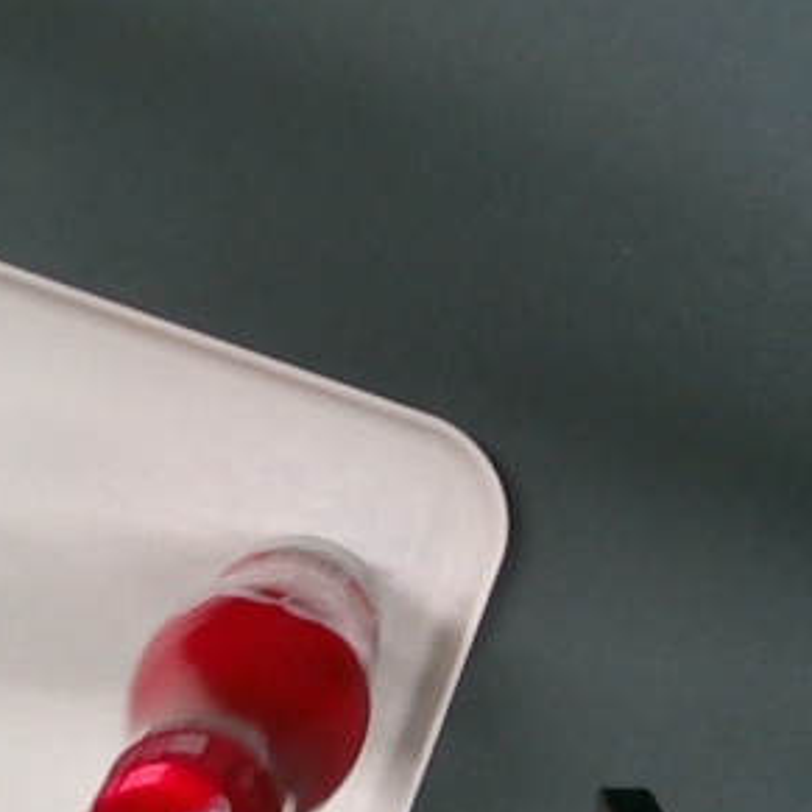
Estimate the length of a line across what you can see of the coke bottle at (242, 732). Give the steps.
Physical span ≈ 5.2 cm
Edge pixels: (130, 696), (351, 767)
Span in pixels = √((351 - 130)² + (767 - 696)²) = 232 px
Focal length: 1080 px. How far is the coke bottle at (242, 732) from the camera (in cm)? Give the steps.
Depth = focal length · physical span / span in pixels = 1080 · 5.2 / 232 = 24.2 cm
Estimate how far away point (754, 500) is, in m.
0.333
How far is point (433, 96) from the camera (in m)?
0.336
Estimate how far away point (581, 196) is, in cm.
33.5
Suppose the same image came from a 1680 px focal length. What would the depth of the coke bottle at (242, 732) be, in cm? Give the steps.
Depth = focal length · physical span / span in pixels = 1680 · 5.2 / 232 = 37.7 cm
